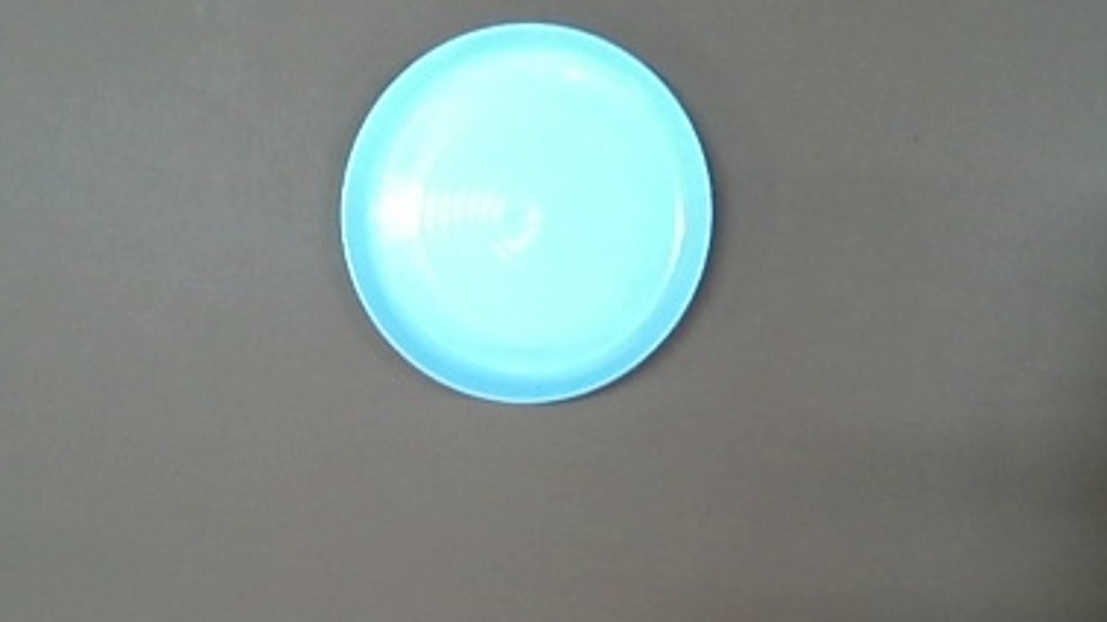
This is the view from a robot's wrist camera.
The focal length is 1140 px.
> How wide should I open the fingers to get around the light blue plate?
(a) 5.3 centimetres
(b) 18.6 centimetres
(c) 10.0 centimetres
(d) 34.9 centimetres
b
